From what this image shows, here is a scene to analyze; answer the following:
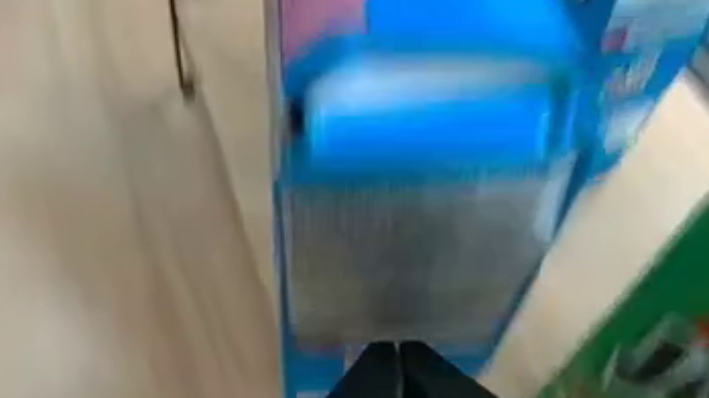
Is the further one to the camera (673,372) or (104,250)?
(104,250)

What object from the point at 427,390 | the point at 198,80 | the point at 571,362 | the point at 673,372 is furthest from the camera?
the point at 198,80

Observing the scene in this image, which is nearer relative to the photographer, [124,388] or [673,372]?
[673,372]

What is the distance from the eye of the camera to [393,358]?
0.311ft

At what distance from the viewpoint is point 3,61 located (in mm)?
304

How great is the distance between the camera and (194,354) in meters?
0.226

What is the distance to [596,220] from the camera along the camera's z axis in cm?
22.6

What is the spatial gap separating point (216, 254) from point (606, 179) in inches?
5.76

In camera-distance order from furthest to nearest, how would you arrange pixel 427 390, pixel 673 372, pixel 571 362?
1. pixel 571 362
2. pixel 673 372
3. pixel 427 390

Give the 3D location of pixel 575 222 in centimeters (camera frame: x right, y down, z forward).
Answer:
(7.4, 0.8, 22.4)

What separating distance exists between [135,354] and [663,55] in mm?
190

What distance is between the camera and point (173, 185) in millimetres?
271

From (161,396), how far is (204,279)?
4.8 cm

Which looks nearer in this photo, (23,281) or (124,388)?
(124,388)

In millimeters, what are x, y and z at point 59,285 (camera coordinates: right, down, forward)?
(-108, 32, 236)

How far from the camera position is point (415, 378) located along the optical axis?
88 millimetres

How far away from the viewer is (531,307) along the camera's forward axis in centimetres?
20.1

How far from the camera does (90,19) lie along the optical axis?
0.328 meters

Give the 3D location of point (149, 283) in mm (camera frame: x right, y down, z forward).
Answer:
(-76, 31, 242)

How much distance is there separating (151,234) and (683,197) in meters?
0.198

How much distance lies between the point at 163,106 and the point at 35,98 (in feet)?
0.183

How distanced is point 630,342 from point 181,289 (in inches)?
6.39

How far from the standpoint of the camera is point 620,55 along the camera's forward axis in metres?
0.181
